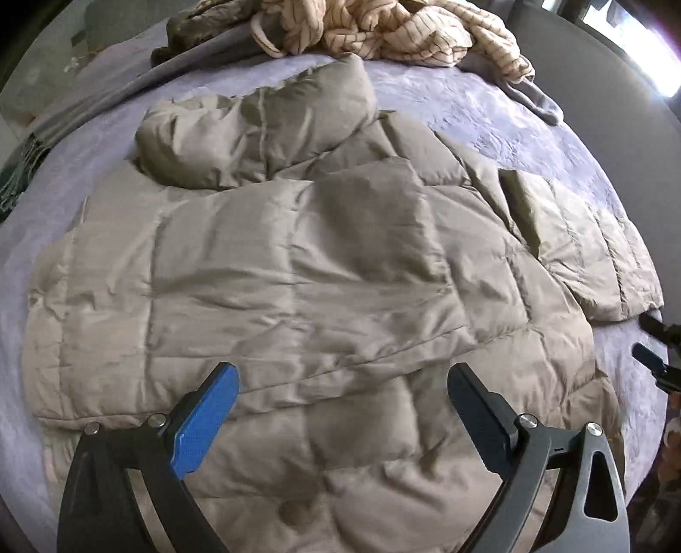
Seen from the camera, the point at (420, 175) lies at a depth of 19.2cm.
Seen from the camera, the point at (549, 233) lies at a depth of 18.5cm.
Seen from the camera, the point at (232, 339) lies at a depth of 12.7cm.
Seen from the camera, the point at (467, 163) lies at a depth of 20.6cm.
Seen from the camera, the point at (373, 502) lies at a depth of 10.1cm.
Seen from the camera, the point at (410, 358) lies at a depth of 12.3cm.
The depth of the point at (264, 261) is 14.8cm.
